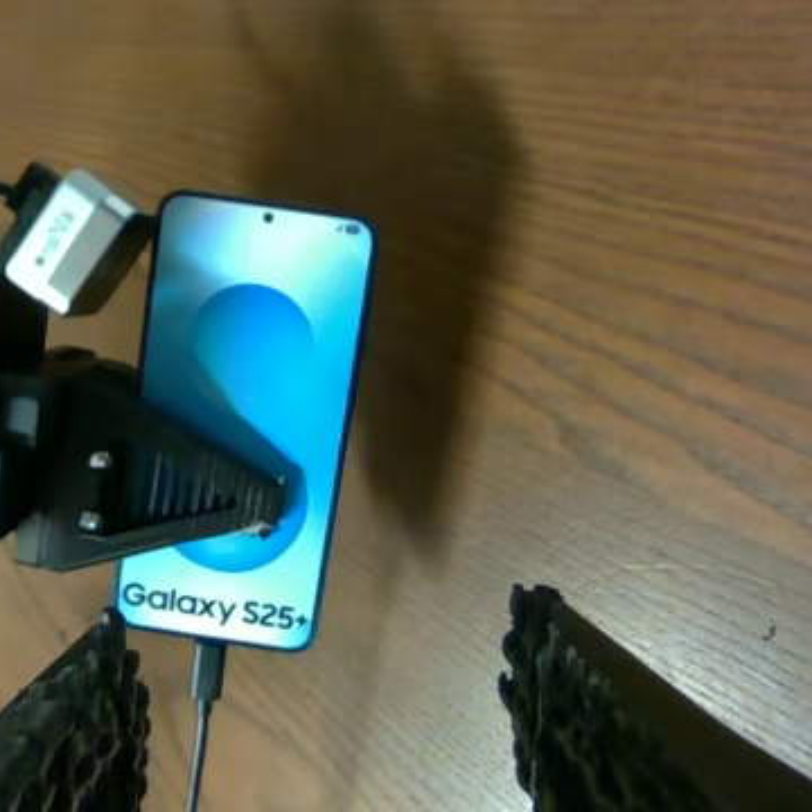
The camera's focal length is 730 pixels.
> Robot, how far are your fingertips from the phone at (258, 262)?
16.7 cm from the fingertips.
